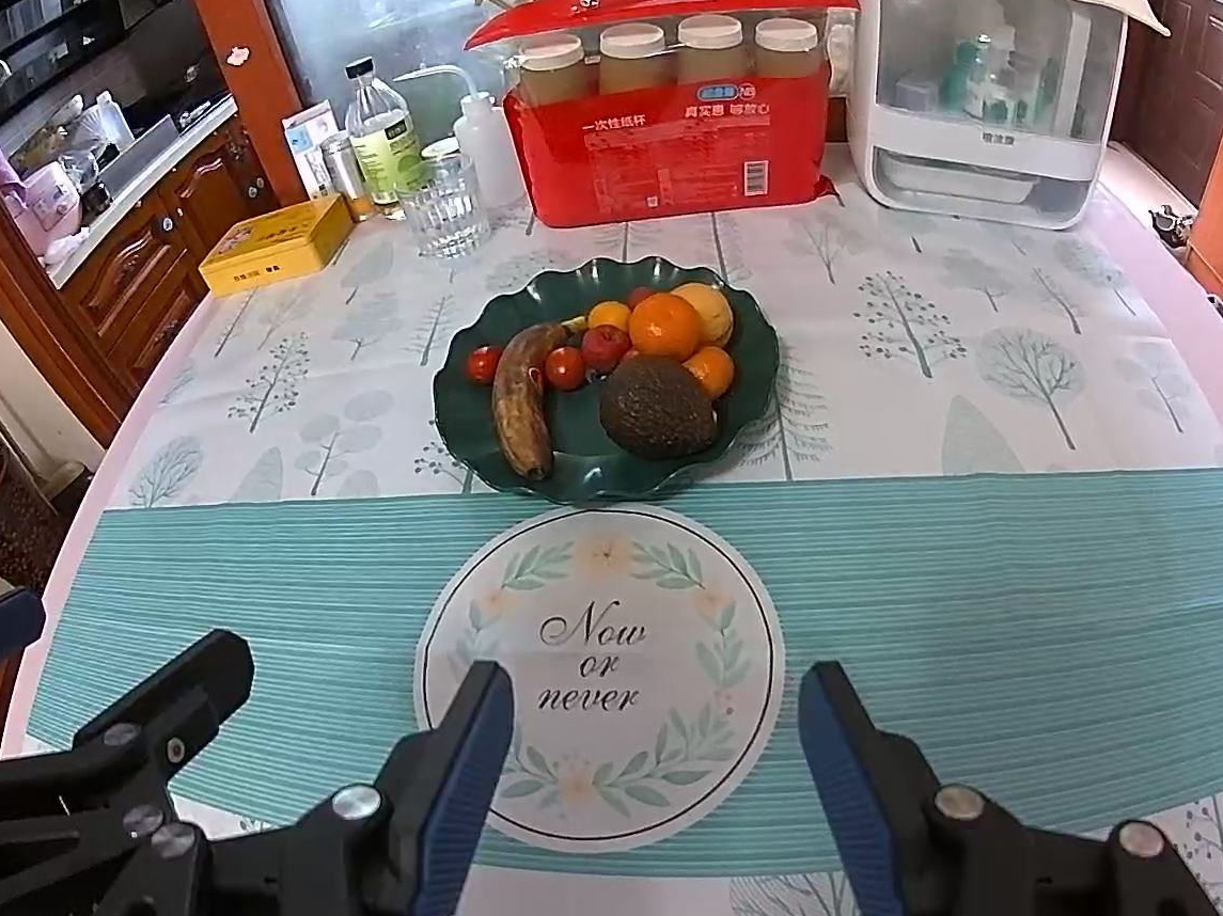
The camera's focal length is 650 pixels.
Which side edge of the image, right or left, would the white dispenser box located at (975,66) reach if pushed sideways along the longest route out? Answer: Left
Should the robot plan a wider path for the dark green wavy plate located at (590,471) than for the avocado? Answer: Yes
